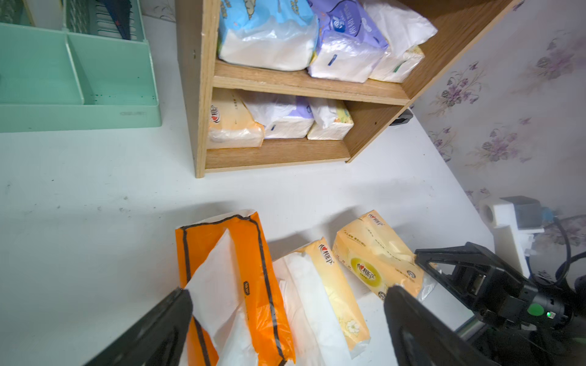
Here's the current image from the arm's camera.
Vertically, in the tool's frame, how far is it from the tool tip's line to the purple-and-white pack at (352,44) in metres? Digits only. Count up as positive.
+0.111
Do we move right or left to line up with the cream-yellow bottom pack at (369,248)?
right
camera to the purple-and-white pack at (352,44) distance pls
Answer in metres. Digits only.
0.225
what depth is the cream-yellow bottom pack at (369,248) at
Answer in metres. Digits only.
0.299
Is the purple-and-white pack at (352,44) to your left, gripper-wise? Write 1 for yes and 0 for no.
0
